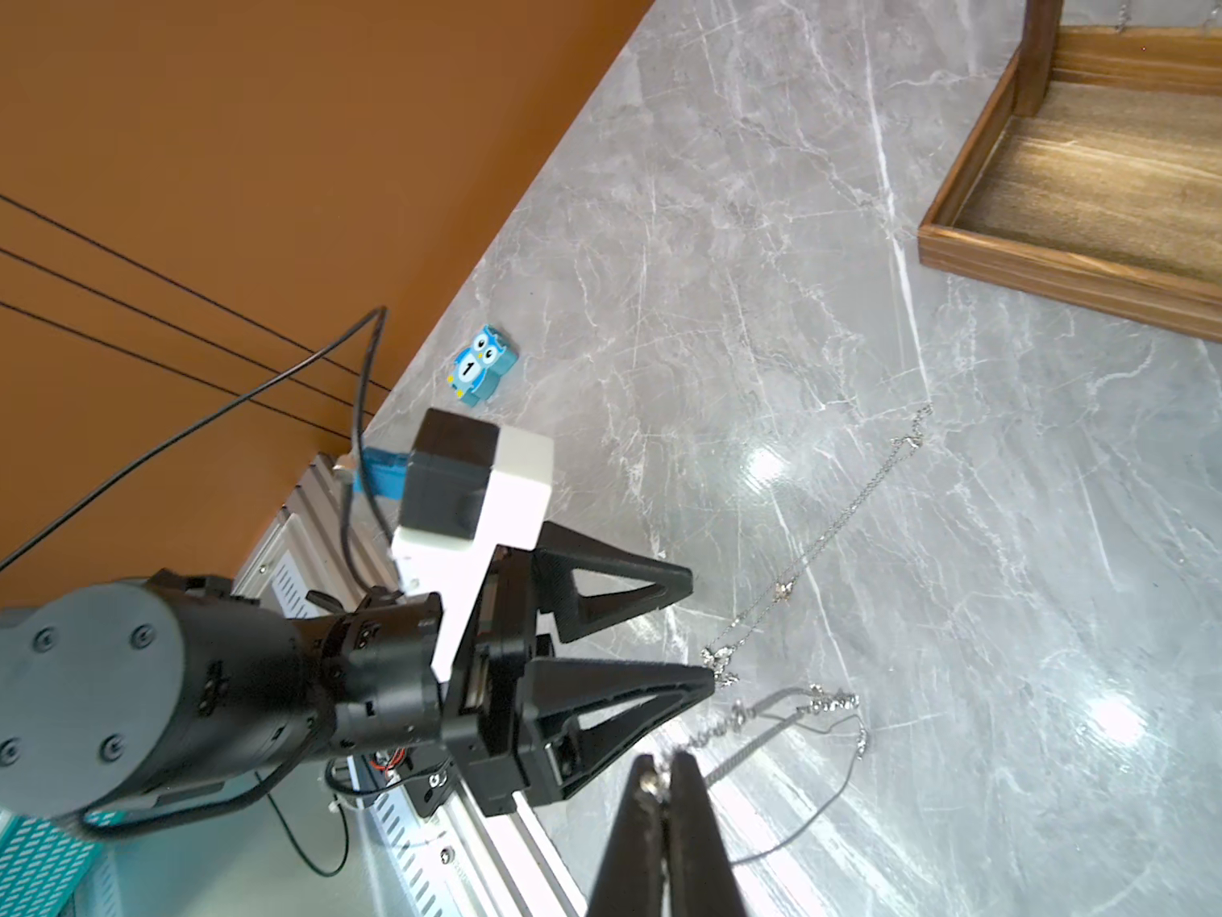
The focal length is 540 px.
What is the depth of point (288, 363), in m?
0.586
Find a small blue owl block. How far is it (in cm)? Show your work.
Pixel: (485, 360)
Edges: (456, 394), (506, 340)
Apparent size = sqrt((506 - 456)^2 + (394 - 340)^2) = 74 px
Actual size: about 7.2 cm
Depth = focal length * actual size / apparent size = 540 * 7.2 / 74 = 52.5 cm
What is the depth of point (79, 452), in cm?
50.7
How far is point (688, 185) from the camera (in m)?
0.506
